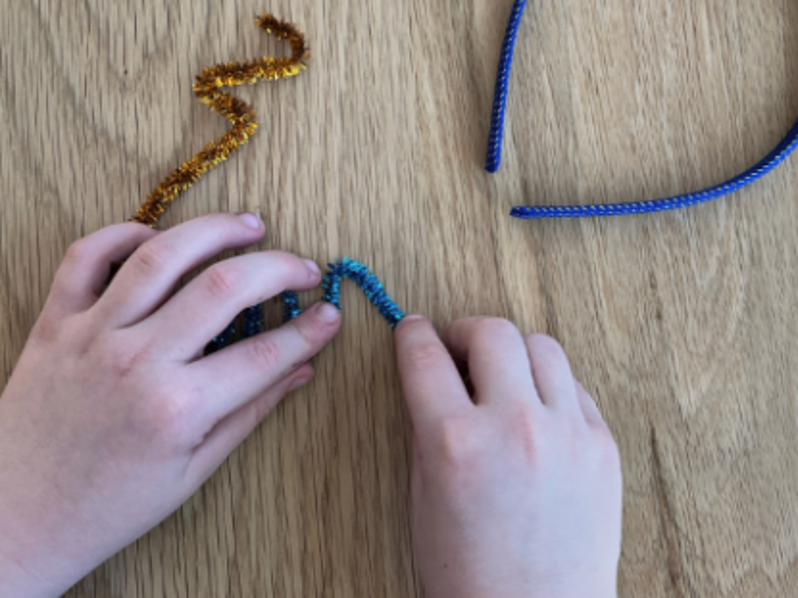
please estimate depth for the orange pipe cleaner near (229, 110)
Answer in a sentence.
It's roughly 496mm from the lens.

